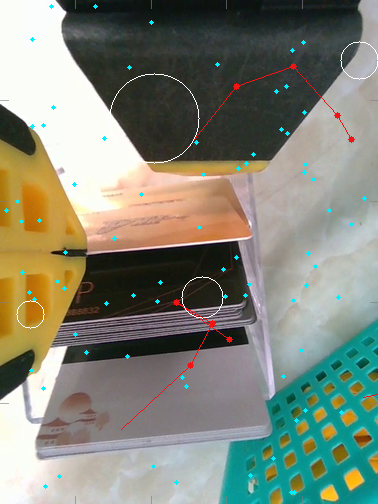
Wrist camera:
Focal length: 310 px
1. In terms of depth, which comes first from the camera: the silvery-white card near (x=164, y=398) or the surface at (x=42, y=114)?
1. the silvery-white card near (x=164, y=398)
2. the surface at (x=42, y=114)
1
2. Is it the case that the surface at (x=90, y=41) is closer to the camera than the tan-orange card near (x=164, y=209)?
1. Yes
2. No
1
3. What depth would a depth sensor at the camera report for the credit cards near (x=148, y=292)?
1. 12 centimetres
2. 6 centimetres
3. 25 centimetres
1
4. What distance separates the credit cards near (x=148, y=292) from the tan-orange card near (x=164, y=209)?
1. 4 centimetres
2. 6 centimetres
1
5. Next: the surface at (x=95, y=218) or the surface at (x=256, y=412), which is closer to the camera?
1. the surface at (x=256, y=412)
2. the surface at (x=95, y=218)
1
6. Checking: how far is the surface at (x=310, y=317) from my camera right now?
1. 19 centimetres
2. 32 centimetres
1
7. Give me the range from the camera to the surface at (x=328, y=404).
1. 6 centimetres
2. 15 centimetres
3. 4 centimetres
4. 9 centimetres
2
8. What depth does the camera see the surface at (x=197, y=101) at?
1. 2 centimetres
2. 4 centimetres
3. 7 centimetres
3
